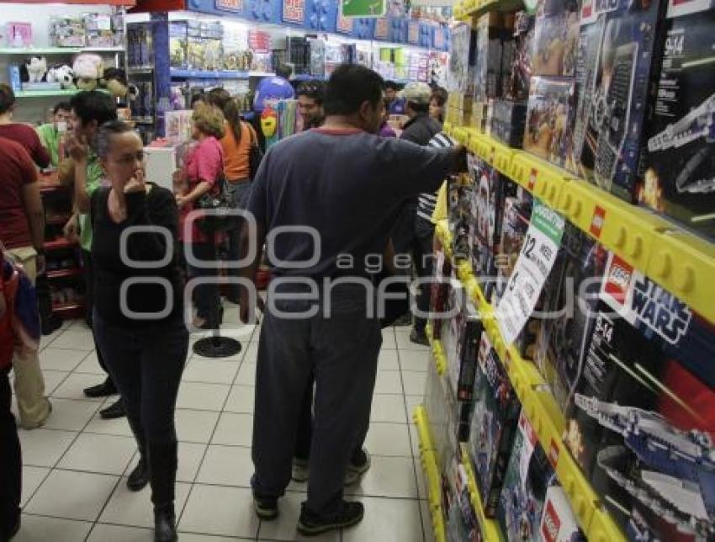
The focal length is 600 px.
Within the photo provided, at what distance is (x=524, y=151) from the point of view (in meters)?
1.44

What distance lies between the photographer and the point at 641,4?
843mm

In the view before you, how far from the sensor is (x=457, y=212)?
234cm

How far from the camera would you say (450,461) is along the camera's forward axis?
2.28 metres

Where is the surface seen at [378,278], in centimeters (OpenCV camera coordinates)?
(8, 3, 246)

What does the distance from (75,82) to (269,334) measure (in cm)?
466

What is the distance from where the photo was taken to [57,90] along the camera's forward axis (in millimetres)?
5656

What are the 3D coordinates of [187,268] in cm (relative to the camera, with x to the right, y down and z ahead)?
(-137, -2, 482)

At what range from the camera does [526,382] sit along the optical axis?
4.17ft

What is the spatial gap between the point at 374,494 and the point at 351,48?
7674 millimetres

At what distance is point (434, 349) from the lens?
2.72 m

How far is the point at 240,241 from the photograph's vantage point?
244cm

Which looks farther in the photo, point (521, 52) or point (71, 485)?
point (71, 485)

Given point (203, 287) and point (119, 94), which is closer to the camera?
point (203, 287)

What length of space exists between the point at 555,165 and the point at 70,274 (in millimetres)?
4556

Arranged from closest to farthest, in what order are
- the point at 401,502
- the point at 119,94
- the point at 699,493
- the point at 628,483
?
the point at 699,493
the point at 628,483
the point at 401,502
the point at 119,94

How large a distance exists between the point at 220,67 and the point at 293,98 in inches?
35.5

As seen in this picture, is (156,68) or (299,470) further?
(156,68)

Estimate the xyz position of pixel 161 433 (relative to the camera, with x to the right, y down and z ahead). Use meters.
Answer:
(-0.78, 0.64, 2.39)

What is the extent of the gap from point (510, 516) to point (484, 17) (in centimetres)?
142

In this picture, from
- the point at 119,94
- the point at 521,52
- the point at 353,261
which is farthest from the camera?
the point at 119,94

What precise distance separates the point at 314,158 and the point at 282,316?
608 millimetres

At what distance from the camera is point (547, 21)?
1.29 metres
